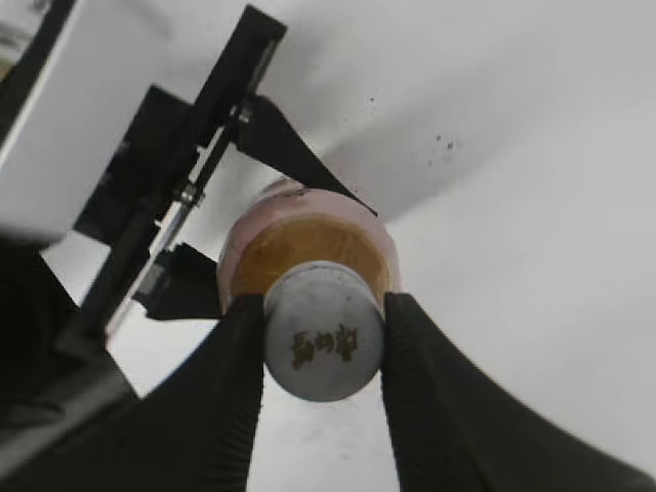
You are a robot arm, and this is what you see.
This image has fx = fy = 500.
Q1. From the wrist camera view, how far is the cap at (x=323, y=343) from the fingertips, in centimeters?
A1. 1.2 centimeters

